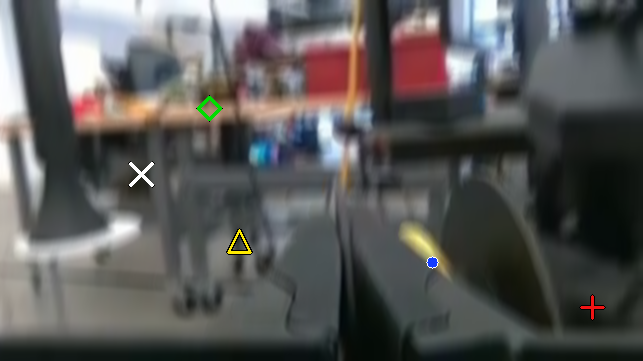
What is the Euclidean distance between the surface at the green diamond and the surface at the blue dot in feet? Approx. 7.3 ft.
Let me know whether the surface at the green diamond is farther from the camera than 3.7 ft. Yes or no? Yes.
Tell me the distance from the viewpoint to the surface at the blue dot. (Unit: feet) Approx. 0.3 ft.
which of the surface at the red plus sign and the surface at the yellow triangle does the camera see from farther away The surface at the yellow triangle.
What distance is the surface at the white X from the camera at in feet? Approx. 10.7 ft.
